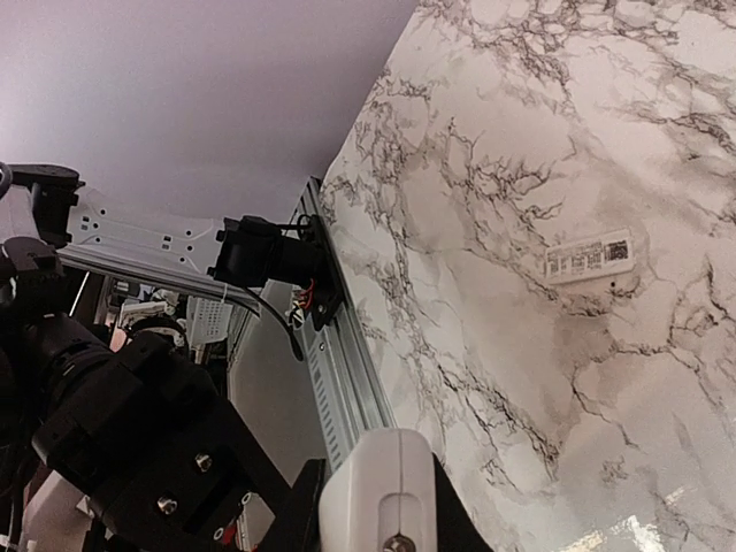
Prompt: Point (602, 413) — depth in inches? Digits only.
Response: 6.8

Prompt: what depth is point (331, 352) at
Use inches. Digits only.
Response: 18.2

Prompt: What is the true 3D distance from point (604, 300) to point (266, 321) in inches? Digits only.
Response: 25.2

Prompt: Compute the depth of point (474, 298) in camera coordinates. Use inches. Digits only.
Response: 11.1

